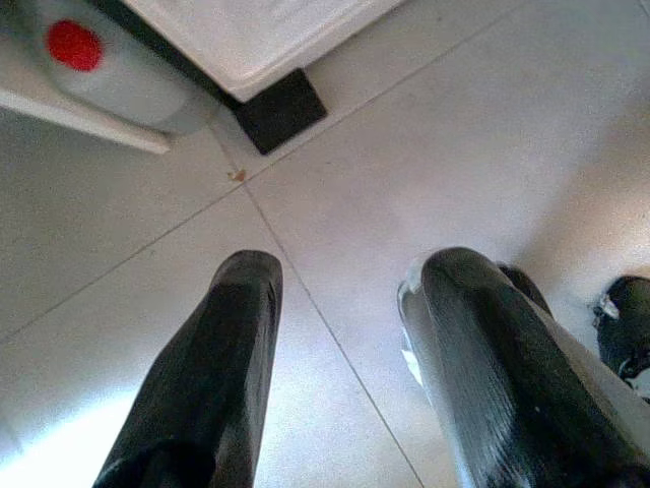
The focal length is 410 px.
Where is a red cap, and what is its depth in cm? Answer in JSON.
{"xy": [76, 45], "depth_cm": 36.0}
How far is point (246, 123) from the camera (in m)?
0.555
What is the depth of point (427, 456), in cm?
59.0
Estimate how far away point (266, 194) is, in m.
0.598
